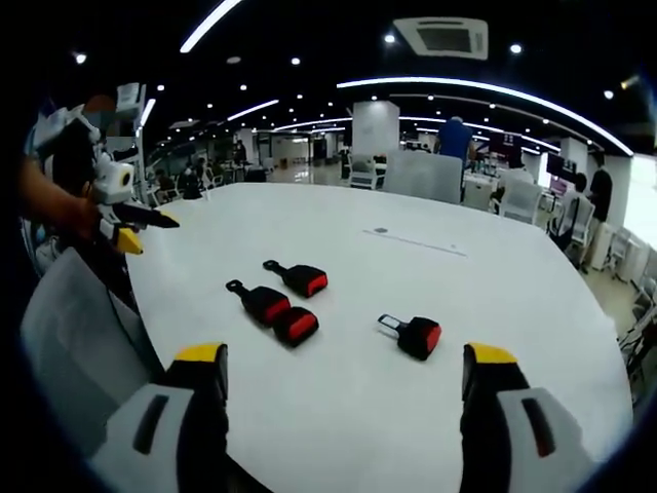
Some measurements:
Quick one: the spot at (x=291, y=343) or the spot at (x=195, y=165), which is farther out from the camera?
[A] the spot at (x=291, y=343)
[B] the spot at (x=195, y=165)
B

Where along the depth axis is the spot at (x=182, y=243), counting from the camera?
[A] 55.1 centimetres
[B] 28.4 centimetres
A

Depth difference? the spot at (x=457, y=184) vs. the spot at (x=432, y=311).
[A] 70.9 centimetres
[B] 40.1 centimetres
[C] 12.8 centimetres
[D] 22.6 centimetres
A

